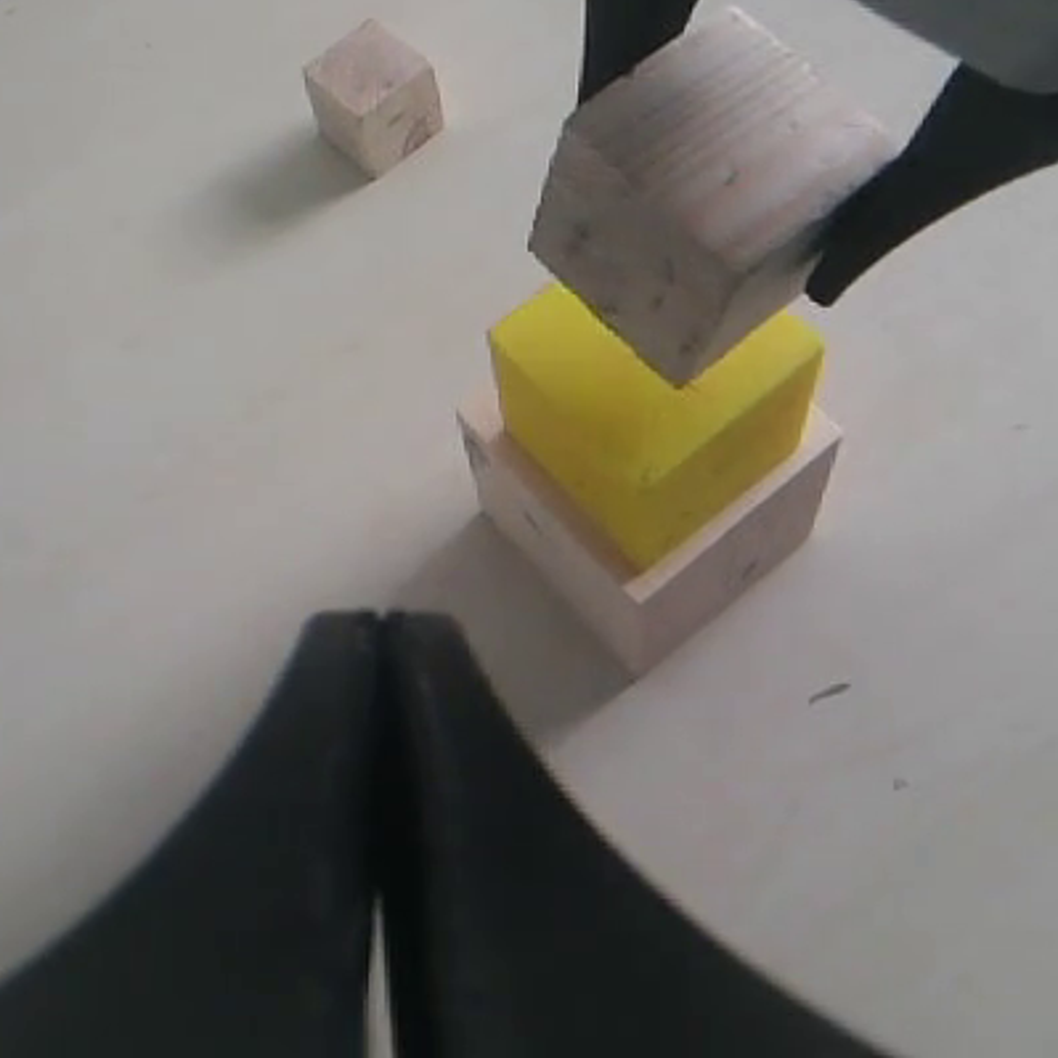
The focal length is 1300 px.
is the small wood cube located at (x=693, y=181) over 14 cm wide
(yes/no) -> no
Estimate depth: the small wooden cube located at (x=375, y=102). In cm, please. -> 51.2 cm
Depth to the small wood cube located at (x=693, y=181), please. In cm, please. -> 24.1 cm
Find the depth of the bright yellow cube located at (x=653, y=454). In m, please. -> 0.313 m
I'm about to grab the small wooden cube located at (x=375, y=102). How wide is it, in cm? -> 5.2 cm
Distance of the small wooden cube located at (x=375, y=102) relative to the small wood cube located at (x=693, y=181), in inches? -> 11.3 in
